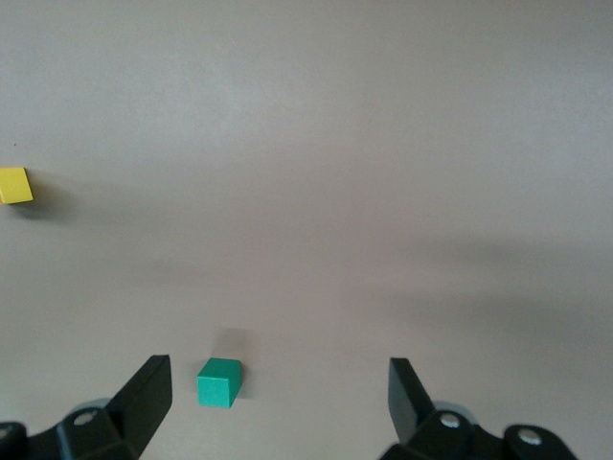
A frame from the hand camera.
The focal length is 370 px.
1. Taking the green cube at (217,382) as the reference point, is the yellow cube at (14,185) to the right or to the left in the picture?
left
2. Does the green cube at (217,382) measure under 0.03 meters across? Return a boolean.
false
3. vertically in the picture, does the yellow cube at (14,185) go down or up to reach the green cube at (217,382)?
down
